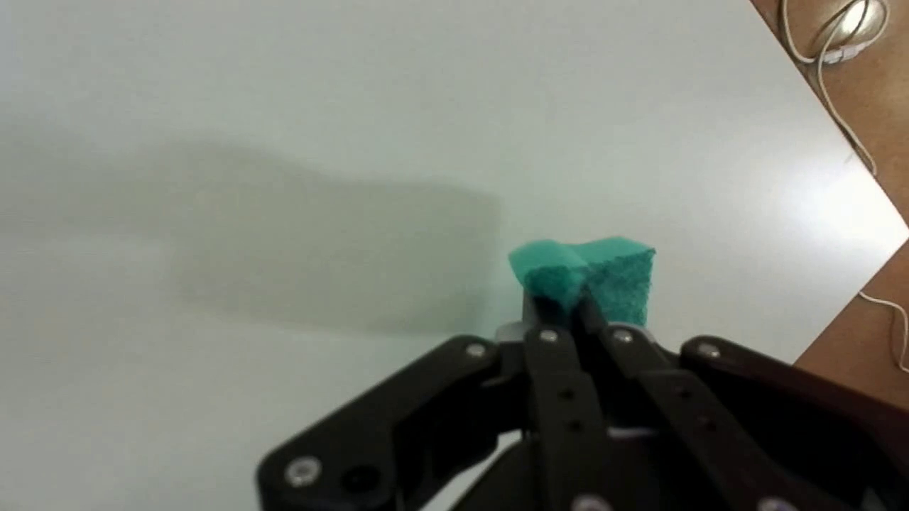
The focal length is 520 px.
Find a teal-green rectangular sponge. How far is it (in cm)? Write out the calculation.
Pixel: (607, 265)
Edges: (510, 262), (650, 284)
Size in the image = sqrt((650 - 510)^2 + (284 - 262)^2) = 142 px
Physical size ≈ 4.6 cm
Distance from the camera = focal length * physical size / size in the image = 520 * 4.6 / 142 = 16.8 cm
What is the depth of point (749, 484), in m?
0.073
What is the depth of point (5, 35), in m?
0.143
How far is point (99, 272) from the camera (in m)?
0.172
